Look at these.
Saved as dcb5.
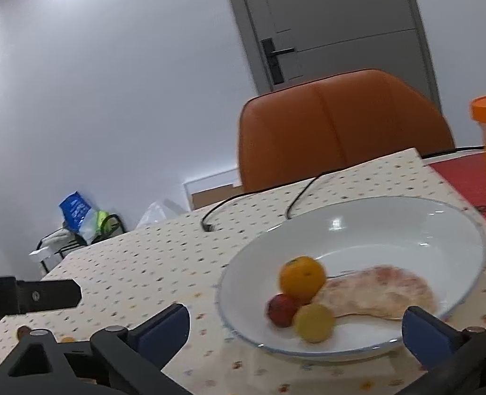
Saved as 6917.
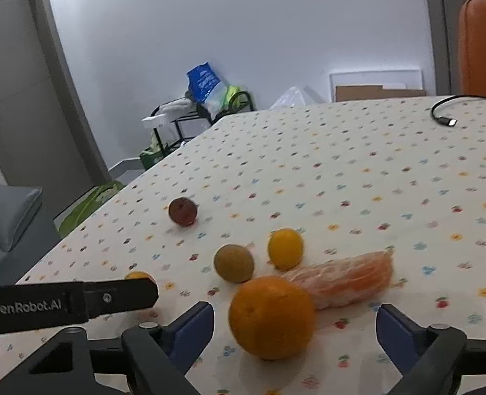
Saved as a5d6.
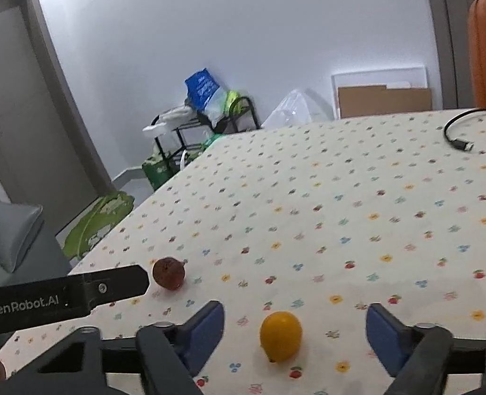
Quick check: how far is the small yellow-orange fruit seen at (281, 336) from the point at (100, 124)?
276.8 centimetres

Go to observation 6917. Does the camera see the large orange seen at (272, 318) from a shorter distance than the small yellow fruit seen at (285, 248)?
Yes

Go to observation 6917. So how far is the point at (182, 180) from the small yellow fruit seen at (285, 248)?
21.5 centimetres

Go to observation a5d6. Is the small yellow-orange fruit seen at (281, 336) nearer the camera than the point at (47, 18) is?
Yes

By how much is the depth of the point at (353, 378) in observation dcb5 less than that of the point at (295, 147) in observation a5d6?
25.1 centimetres

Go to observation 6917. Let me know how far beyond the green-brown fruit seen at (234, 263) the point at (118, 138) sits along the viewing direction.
249.2 centimetres

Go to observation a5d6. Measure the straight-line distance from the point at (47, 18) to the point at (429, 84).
260.7 centimetres

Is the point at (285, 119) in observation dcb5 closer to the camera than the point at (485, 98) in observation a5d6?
No

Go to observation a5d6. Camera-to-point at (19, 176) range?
215.2 centimetres

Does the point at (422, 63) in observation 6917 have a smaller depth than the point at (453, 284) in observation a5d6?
No

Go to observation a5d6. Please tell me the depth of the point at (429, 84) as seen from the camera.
139.8 centimetres

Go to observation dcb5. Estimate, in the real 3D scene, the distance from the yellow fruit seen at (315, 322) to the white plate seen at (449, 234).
13.3 centimetres

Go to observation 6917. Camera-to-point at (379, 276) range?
17.6 centimetres

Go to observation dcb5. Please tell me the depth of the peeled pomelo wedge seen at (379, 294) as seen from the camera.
22.2 centimetres

